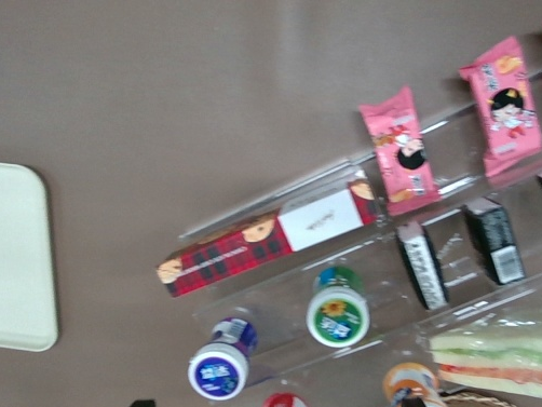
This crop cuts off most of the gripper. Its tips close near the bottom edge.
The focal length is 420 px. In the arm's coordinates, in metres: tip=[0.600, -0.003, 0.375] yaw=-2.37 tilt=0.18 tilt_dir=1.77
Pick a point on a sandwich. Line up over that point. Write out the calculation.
Sandwich: pixel (531, 356)
Spot straight below the gripper: (326, 238)
Gap right in the picture ≈ 0.164 m
Gap up in the picture ≈ -0.069 m
Picture right, in the arm's axes = (cos(yaw), sin(yaw)) = (cos(-2.37), sin(-2.37)) = (-0.717, -0.697)
Picture up, in the arm's axes = (-sin(yaw), cos(yaw)) = (0.697, -0.717)
Move = gap right × picture right + gap up × picture up = 0.164 × (-0.717, -0.697) + (-0.069) × (0.697, -0.717) = (-0.166, -0.065) m
Goal = tip + move = (0.600, -0.003) + (-0.166, -0.065) = (0.434, -0.068) m
Length of the move = √((-0.166)² + (-0.065)²) = 0.178 m
Lined up before the move (within 0.02 m)? 0.178 ≥ 0.02, so no
